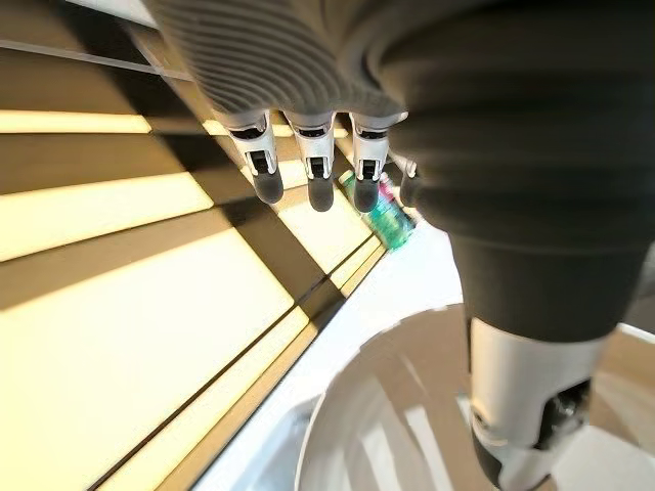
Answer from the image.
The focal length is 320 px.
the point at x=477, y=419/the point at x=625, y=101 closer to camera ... The point at x=625, y=101.
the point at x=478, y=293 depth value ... 0.06m.
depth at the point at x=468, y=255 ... 0.06m.
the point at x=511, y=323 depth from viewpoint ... 0.06m.
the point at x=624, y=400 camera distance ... 0.14m.
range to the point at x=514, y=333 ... 0.06m.
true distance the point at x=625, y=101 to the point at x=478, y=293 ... 0.04m.
